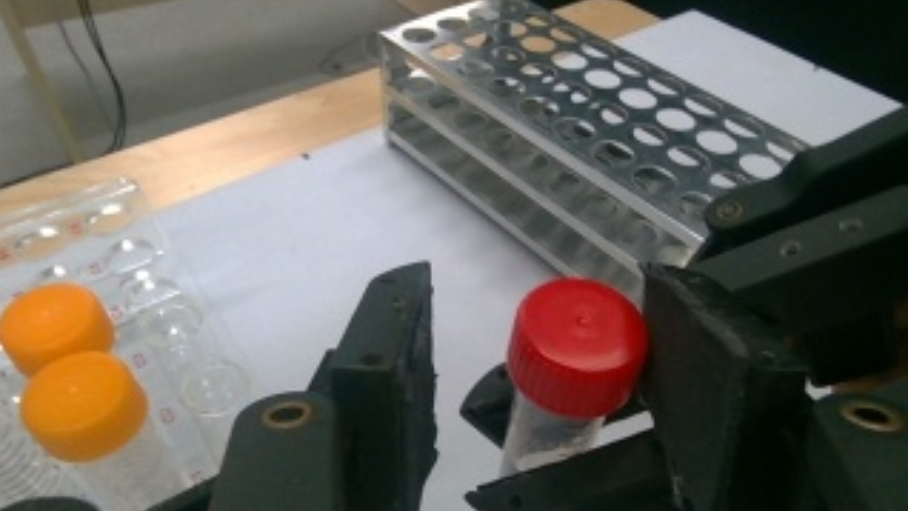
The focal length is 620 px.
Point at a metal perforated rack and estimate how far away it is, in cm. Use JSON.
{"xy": [589, 149], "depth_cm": 27.5}
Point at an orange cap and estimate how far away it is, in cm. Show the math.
Location: (84, 398)
Edge pixels: (54, 363), (113, 451)
Size in pixels = sqrt((113 - 54)**2 + (451 - 363)**2) = 106 px
Real size ~ 2.2 cm
Distance from the camera = focal length * real size / size in pixels = 620 * 2.2 / 106 = 12.9 cm
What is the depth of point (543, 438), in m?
0.107
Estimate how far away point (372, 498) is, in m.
0.080
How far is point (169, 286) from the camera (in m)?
0.213
